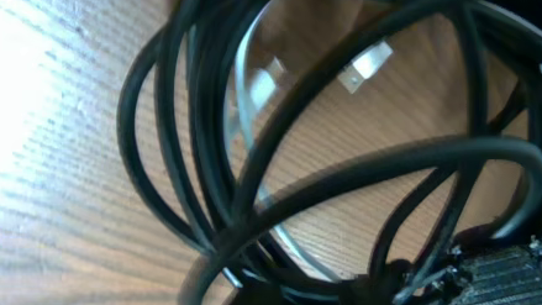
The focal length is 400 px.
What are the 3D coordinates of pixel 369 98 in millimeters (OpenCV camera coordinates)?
(44, -24, 177)

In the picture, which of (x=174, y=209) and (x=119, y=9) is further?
(x=174, y=209)

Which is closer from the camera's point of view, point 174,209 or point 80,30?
point 80,30

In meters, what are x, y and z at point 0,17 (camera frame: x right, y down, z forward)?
(-0.077, -0.038, 0.120)

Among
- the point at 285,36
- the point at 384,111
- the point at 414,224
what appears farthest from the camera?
the point at 414,224

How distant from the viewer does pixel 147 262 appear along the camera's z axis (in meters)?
0.205

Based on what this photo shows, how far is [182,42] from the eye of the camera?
0.136 metres

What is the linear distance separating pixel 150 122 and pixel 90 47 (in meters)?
0.034

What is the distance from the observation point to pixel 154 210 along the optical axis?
6.83 inches

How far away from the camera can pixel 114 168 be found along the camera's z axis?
164mm

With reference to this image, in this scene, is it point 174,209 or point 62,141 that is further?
point 174,209

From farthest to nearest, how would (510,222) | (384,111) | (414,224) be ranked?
(414,224), (384,111), (510,222)

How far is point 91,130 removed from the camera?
0.493 ft

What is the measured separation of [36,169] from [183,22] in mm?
81

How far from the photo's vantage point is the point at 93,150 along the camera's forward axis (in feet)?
0.511

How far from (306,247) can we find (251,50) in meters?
0.133

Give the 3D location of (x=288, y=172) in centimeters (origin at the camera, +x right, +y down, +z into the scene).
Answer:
(0.9, 0.9, 19.2)

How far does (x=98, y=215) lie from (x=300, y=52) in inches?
4.32

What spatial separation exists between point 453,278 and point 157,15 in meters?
0.118

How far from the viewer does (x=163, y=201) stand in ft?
0.567

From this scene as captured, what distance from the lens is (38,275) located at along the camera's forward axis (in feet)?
0.623

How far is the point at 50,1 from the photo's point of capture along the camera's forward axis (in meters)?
0.120
